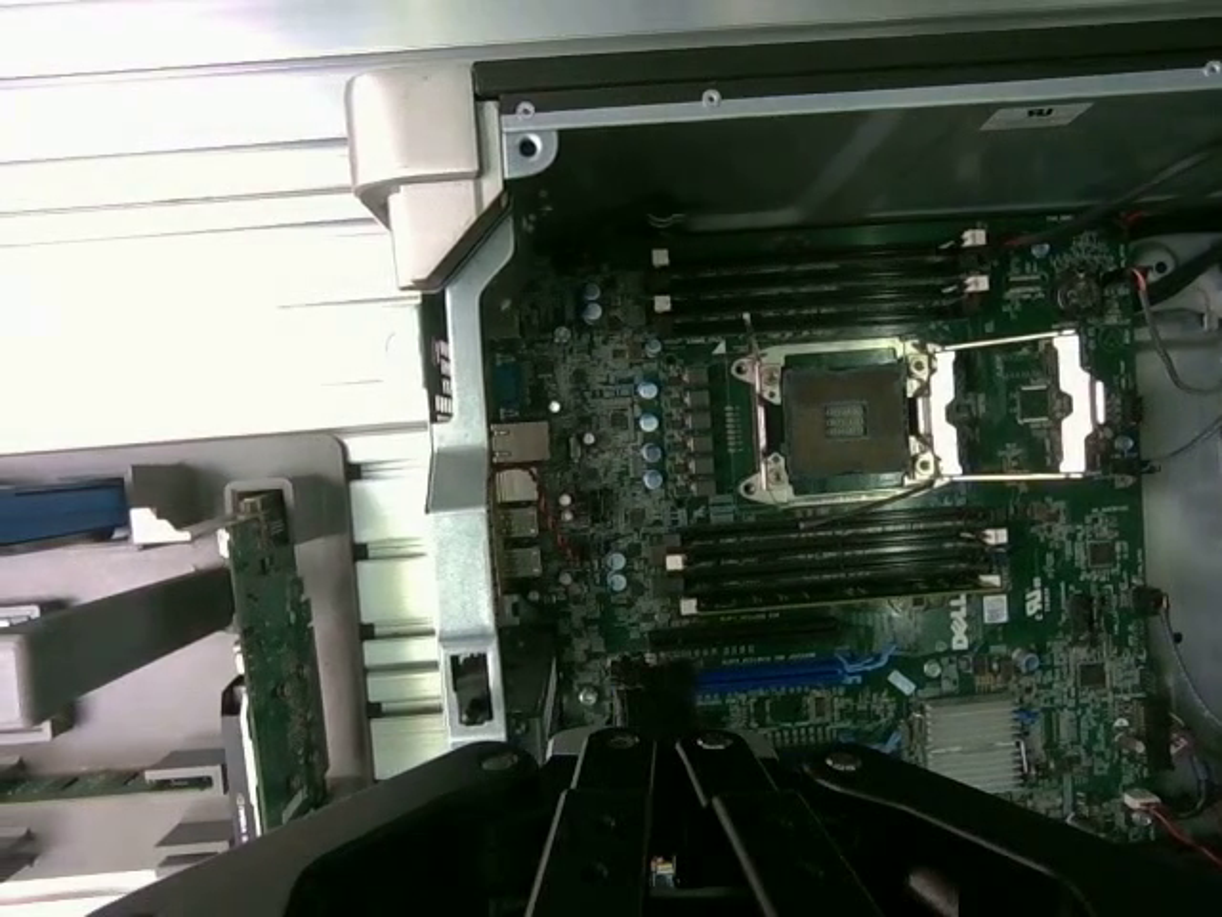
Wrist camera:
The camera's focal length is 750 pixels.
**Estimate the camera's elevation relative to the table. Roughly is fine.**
It's 369 millimeters up.

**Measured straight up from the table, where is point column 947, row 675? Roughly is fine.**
Its height is 16 millimeters.

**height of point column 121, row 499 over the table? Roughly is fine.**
Its height is 41 millimeters.

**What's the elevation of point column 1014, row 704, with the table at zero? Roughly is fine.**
It's 18 millimeters up.

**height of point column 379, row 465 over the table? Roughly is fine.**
Its height is 0 millimeters.

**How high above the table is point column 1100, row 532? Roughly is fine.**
Its height is 16 millimeters.

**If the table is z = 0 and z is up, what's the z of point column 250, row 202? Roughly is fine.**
It's 0 millimeters up.

